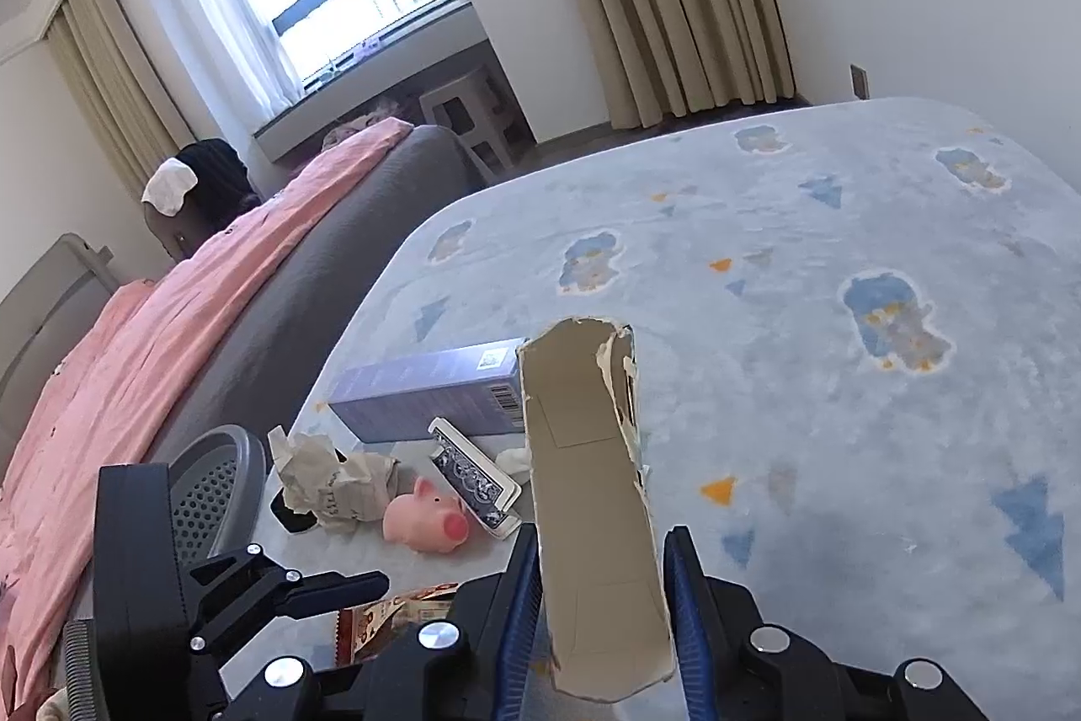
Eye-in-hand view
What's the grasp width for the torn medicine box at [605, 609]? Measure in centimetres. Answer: 2.4 centimetres
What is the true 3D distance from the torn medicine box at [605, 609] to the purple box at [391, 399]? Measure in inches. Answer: 9.3 inches
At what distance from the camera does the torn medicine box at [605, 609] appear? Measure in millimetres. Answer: 101 millimetres
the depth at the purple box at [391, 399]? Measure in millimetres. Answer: 293 millimetres
